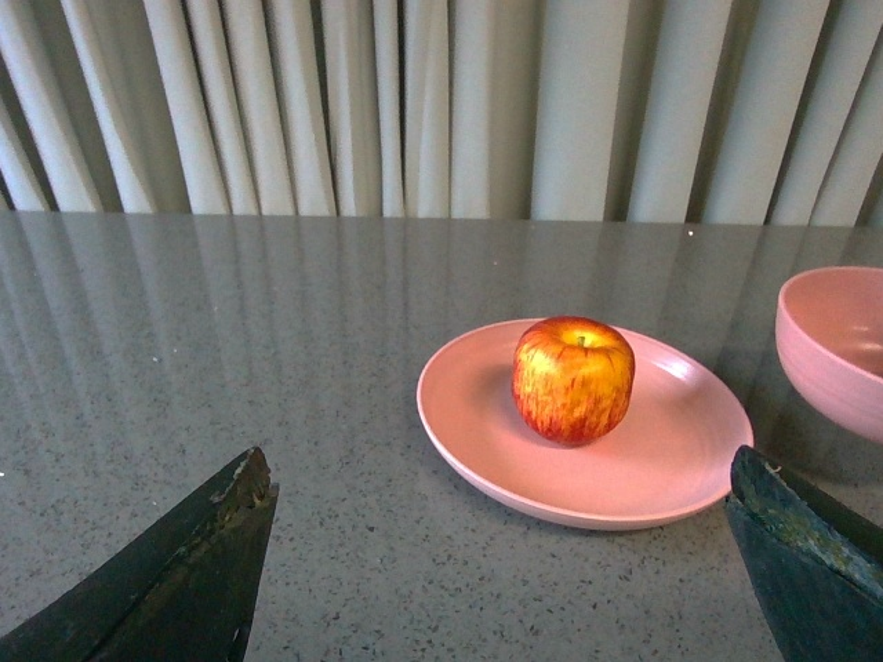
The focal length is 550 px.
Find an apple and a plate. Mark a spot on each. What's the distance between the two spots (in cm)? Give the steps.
Apple: pixel (573, 379), depth ≈ 29.2 cm
Plate: pixel (650, 461), depth ≈ 31.7 cm
Difference in the image plane ≈ 7.1 cm
Depth difference = 31.7 - 29.2 = 2.5 cm
Distance = sqrt(difference in the image plane^2 + depth difference^2) = sqrt(7.1^2 + 2.5^2) = 7.5 cm
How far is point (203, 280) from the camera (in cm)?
54.1
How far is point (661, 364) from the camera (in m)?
0.381
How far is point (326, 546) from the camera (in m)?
0.266
